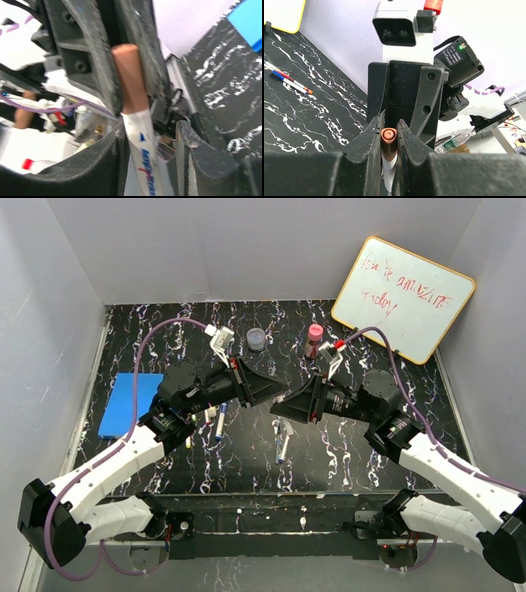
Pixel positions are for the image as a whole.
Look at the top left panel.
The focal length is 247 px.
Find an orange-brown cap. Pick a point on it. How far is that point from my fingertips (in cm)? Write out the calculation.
Where the fingertips would meet: at (152, 125), depth ≈ 14.9 cm
Orange-brown cap: at (127, 76), depth ≈ 10.3 cm
Forward = object depth - fingertip depth = 10.3 - 14.9 = -4.6 cm
Right of the fingertips ≈ -0.8 cm
Down from the fingertips ≈ -2.6 cm
Total distance = √(forward² + right² + down²) = √((-4.6)² + (-0.8)² + (-2.6)²) = 5.3 cm
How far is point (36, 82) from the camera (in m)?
0.473
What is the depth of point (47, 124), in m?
1.353
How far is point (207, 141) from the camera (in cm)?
52.4
